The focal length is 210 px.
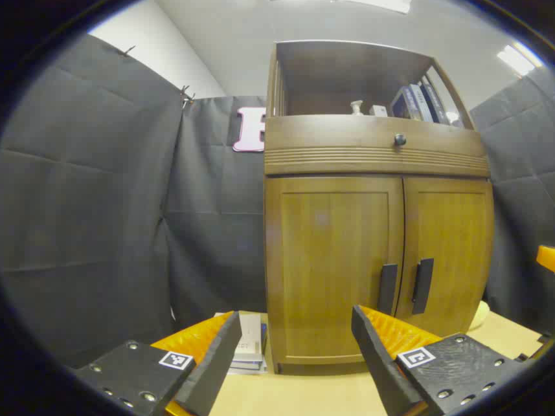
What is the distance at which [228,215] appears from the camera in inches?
33.57

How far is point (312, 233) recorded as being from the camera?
342 millimetres

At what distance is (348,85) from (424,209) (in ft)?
2.365

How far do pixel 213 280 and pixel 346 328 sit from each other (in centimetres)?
67.0

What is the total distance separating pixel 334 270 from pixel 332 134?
27.6 cm

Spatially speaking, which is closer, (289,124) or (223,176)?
(289,124)

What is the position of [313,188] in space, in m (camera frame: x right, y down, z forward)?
(0.061, -0.038, 0.347)

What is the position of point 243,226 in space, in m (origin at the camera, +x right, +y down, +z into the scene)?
(-0.143, 0.085, 0.845)

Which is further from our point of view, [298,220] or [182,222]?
[182,222]

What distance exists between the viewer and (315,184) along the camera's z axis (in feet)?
1.138

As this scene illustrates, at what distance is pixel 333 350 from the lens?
315 mm

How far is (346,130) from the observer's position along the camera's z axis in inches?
13.57

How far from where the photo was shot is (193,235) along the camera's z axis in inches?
33.52

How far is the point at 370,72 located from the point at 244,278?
109.4 cm

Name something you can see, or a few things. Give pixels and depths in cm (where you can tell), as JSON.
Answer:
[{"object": "pale wooden table", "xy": [301, 407]}, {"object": "small pale box", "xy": [377, 110]}, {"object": "small round knob", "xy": [399, 140], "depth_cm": 30.8}]

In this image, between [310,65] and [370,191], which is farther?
[310,65]

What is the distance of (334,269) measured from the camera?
1.089 ft

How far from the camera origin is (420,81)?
525 millimetres
